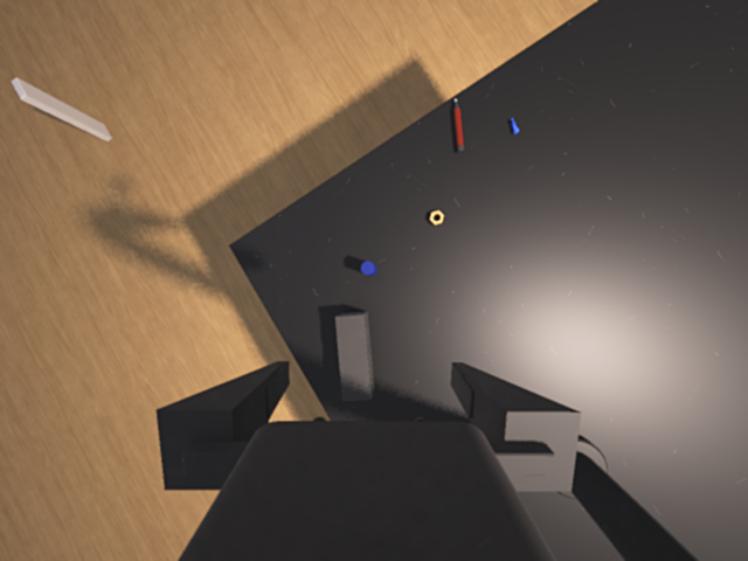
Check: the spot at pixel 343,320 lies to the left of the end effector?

Yep

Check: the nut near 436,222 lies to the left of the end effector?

Nope

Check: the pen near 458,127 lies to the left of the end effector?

Nope

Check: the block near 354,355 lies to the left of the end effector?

Yep

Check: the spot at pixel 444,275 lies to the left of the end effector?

Nope

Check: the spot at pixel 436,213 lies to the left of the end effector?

Nope

